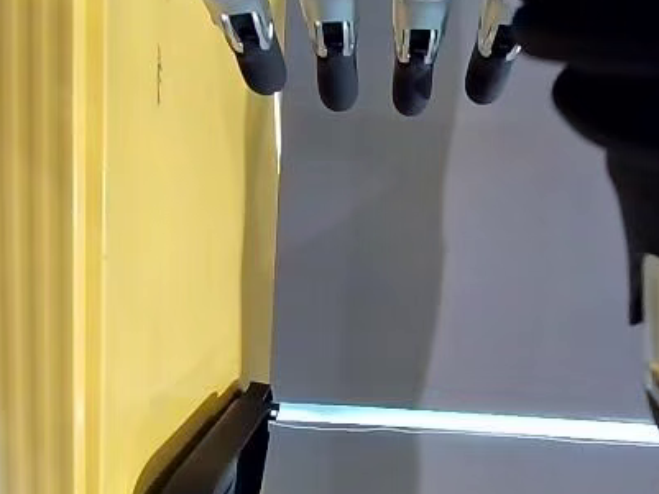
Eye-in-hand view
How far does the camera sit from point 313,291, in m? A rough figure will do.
around 0.85m
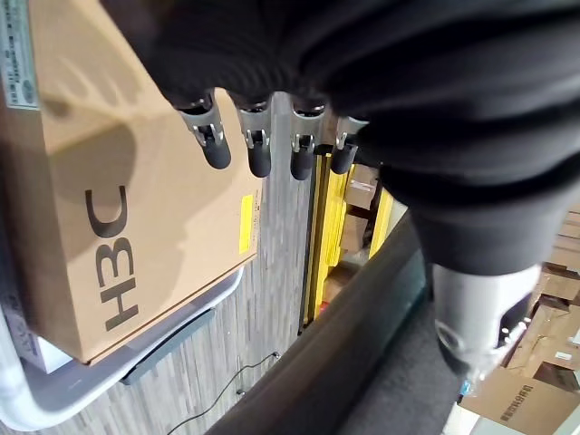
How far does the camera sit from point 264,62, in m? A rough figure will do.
around 0.07m
